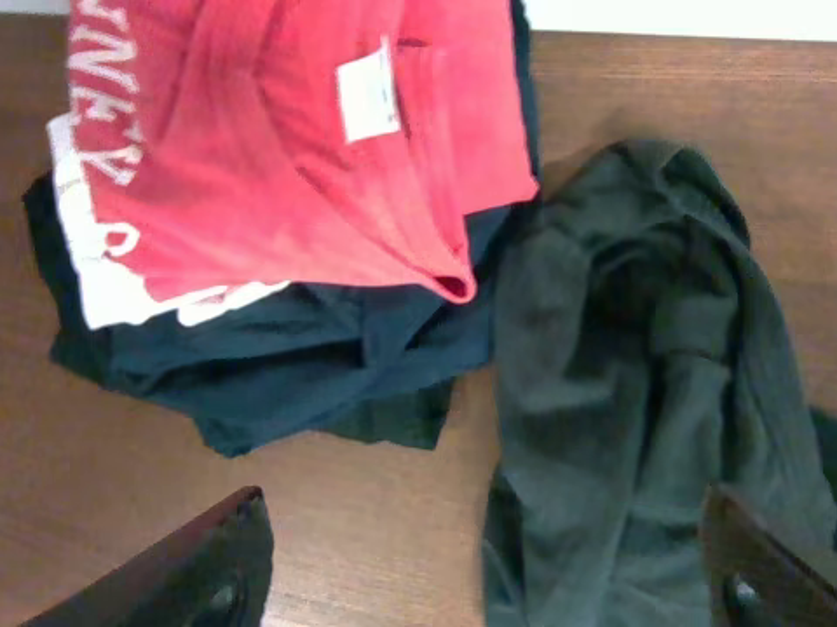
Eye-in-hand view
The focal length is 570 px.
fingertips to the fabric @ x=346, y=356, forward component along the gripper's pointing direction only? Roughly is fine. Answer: Approximately 7 inches.
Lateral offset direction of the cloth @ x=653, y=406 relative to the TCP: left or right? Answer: Right, as far as I can tell.
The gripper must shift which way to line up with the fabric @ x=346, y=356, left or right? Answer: I'd say left.
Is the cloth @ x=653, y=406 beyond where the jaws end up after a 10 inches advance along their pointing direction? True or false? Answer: false
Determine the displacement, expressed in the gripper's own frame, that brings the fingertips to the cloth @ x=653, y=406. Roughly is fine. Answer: In the gripper frame, the offset from the fingertips to the cloth @ x=653, y=406 is 4 inches right, 4 inches down and 8 inches forward.
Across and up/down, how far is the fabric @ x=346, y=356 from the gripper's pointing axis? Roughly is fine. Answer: Move the gripper 3 inches left and 3 inches down.
